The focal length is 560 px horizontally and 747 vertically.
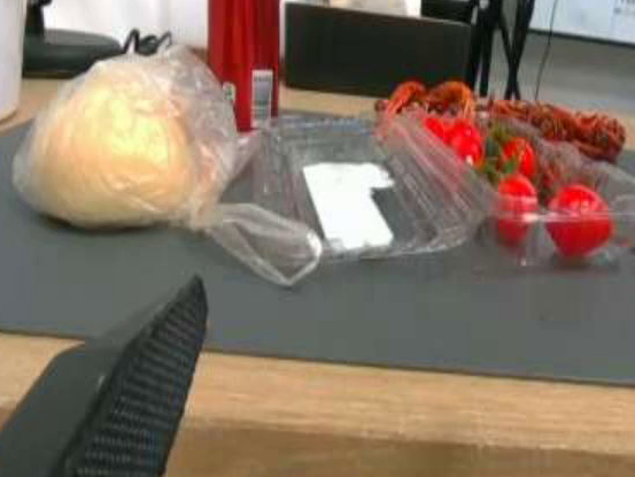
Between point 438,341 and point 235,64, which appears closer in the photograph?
point 438,341

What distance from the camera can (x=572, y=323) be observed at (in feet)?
0.751

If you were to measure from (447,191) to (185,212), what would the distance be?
0.456ft

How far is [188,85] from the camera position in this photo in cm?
29.7

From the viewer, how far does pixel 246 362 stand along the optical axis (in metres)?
0.201

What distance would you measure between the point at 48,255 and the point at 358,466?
163 millimetres

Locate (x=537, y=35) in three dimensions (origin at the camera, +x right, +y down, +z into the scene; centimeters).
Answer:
(101.2, -70.0, 244.9)

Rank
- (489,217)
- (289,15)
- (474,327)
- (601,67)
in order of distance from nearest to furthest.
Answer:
1. (474,327)
2. (489,217)
3. (289,15)
4. (601,67)

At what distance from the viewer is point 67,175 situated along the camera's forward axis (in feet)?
0.886

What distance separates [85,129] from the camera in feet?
0.888

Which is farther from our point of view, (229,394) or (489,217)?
(489,217)

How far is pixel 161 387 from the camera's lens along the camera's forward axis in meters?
0.104

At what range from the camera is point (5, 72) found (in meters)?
0.437

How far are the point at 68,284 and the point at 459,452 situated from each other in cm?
16.4

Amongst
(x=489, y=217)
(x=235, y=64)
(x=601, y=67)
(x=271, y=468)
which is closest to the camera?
(x=271, y=468)

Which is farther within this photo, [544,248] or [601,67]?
[601,67]

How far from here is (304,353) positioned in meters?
0.205

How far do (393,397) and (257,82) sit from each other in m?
0.291

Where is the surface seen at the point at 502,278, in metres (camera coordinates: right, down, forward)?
(0.090, 0.015, 0.262)

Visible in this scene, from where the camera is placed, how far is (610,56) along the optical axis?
100.82 inches

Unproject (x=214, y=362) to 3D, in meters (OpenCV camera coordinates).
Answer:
(-0.035, 0.032, 0.201)

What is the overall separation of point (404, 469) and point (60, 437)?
117mm

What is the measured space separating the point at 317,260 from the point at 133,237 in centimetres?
9.4
